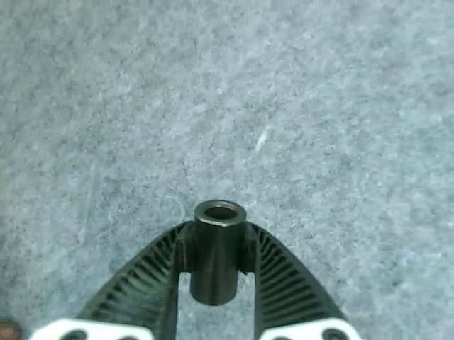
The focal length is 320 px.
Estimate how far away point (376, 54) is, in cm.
15.1
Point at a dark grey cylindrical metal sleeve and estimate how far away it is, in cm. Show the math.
Pixel: (220, 224)
Opposite edges: (214, 304), (221, 200)
Apparent size = sqrt((221 - 214)^2 + (304 - 200)^2) = 104 px
Actual size ≈ 3.8 cm
Distance from the camera = focal length * actual size / apparent size = 320 * 3.8 / 104 = 11.7 cm
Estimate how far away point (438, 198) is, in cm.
13.4
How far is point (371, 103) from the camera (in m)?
0.15
